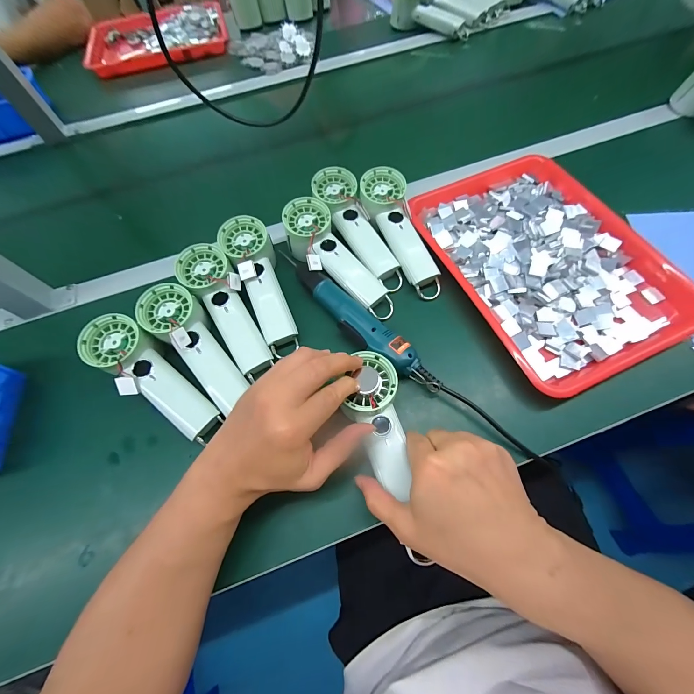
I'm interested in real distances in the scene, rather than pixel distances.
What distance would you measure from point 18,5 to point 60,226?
635 millimetres

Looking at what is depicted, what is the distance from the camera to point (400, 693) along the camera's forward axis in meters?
0.266

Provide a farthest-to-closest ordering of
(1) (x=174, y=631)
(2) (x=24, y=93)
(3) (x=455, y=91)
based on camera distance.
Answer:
(3) (x=455, y=91), (2) (x=24, y=93), (1) (x=174, y=631)

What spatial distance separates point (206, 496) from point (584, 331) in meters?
0.441

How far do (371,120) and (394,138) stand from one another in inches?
4.15

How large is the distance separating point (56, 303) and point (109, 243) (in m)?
0.440

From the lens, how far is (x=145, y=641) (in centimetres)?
23.9

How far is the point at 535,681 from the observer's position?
0.262 m

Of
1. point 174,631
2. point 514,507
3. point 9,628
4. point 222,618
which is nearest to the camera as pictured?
point 514,507

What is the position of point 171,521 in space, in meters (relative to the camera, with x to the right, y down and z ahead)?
(-0.141, 0.140, 0.251)

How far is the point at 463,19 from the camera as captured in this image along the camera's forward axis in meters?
0.708

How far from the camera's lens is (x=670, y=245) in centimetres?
54.0

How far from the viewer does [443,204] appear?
0.469 meters

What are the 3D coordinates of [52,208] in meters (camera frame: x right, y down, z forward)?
(-0.626, -0.293, 0.660)

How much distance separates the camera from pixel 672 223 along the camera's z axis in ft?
1.750

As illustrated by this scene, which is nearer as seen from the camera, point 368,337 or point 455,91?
point 368,337

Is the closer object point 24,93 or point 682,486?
point 24,93

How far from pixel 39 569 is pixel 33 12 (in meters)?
1.227

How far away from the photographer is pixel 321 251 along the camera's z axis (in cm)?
41.2

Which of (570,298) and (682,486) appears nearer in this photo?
(570,298)

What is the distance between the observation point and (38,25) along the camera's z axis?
2.535ft

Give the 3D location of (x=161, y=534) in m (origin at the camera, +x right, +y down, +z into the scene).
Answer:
(-0.148, 0.150, 0.248)

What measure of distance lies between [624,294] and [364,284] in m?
0.331
